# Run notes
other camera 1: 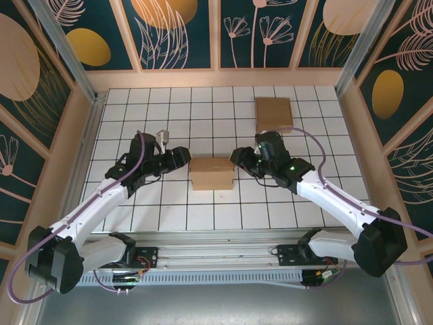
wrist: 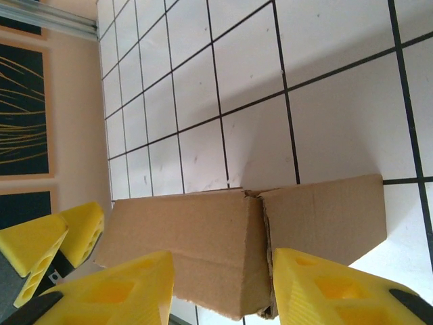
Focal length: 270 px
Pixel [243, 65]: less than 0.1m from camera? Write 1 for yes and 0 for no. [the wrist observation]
0

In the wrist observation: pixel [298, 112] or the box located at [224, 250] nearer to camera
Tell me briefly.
The box located at [224, 250] is nearer the lens.

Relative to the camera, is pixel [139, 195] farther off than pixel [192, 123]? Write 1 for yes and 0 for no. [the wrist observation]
1

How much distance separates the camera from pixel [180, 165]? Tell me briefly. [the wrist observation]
The depth is 0.418m.

